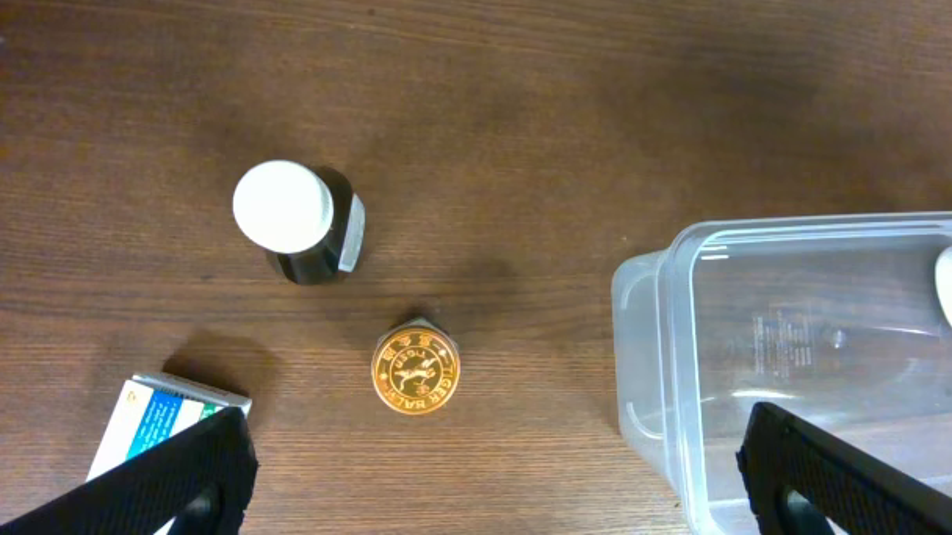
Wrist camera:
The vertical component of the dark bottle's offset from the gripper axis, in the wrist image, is 1.2 cm up.
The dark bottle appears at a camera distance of 16.8 cm.
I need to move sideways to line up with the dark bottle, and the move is 6.7 cm left.
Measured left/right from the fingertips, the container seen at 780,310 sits 17.5 cm right.
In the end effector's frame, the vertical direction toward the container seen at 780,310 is down.
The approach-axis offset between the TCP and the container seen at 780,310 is 20.0 cm.
